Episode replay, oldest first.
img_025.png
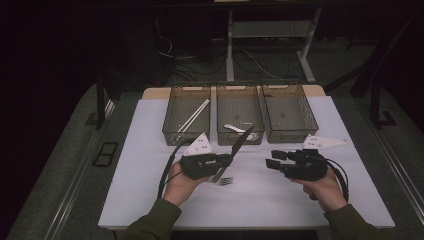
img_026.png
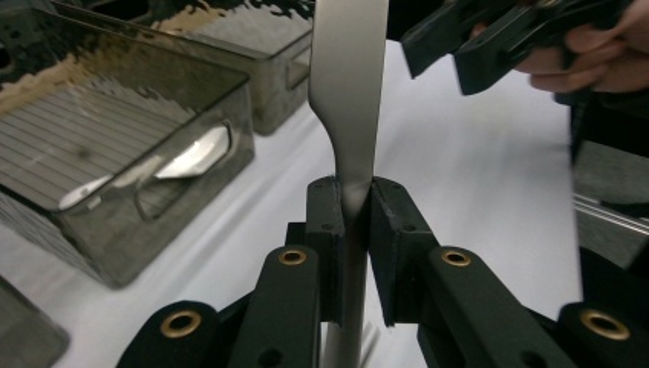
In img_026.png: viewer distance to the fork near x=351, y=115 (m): 0.093
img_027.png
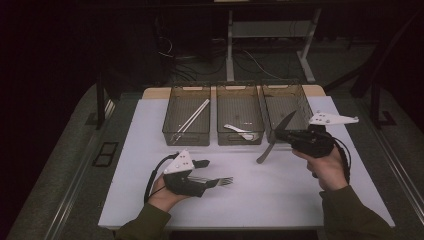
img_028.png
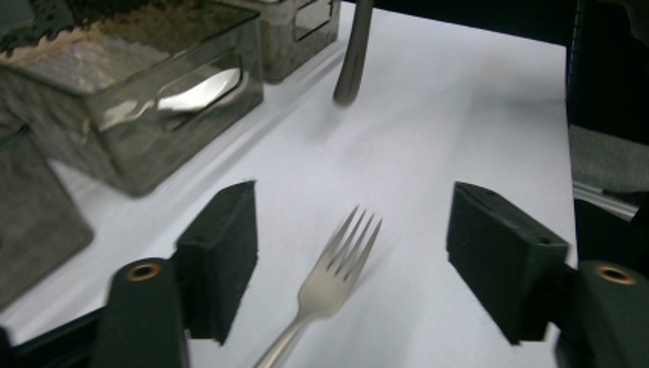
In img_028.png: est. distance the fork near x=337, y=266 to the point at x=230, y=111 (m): 0.155
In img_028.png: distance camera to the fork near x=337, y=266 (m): 0.189
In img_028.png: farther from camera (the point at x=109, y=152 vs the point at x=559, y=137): point at x=559, y=137
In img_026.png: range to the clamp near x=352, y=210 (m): 0.102
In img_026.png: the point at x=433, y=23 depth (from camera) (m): 0.188
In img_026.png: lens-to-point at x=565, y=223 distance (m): 0.264
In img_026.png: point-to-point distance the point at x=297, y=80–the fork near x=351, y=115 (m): 0.249
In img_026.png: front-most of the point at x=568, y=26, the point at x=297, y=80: point at x=568, y=26
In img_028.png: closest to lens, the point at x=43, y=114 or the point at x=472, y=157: point at x=43, y=114
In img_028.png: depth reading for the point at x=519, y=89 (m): 0.357
